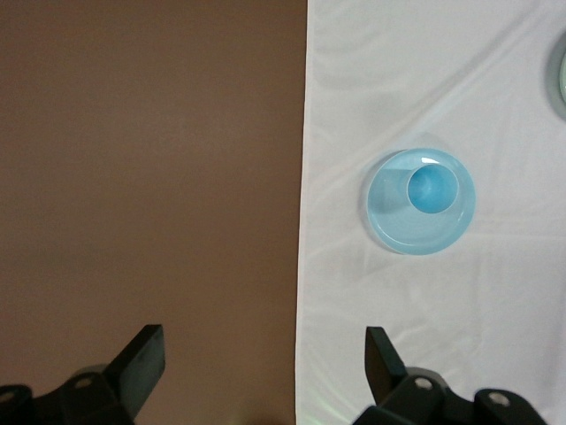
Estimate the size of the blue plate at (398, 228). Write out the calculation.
Physical size ≈ 19.0 cm
Opposite edges: (364, 201), (475, 201)
Size in the image = 475 - 364 = 111 px
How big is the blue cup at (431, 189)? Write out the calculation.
Physical size ≈ 8.2 cm
Opposite edges: (408, 189), (457, 189)
Size in the image = 457 - 408 = 49 px
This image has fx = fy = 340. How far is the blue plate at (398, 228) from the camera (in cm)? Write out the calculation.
Depth = focal length * physical size / size in the image = 340 * 19.0 / 111 = 58.2 cm
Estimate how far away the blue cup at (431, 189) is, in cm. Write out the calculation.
Depth = focal length * physical size / size in the image = 340 * 8.2 / 49 = 56.9 cm
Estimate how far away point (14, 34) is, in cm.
58.6
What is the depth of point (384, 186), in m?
0.59
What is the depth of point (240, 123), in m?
0.59
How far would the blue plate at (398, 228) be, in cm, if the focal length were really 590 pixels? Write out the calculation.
Depth = focal length * physical size / size in the image = 590 * 19.0 / 111 = 101.0 cm
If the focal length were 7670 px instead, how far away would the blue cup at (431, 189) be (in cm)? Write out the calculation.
Depth = focal length * physical size / size in the image = 7670 * 8.2 / 49 = 1283.6 cm
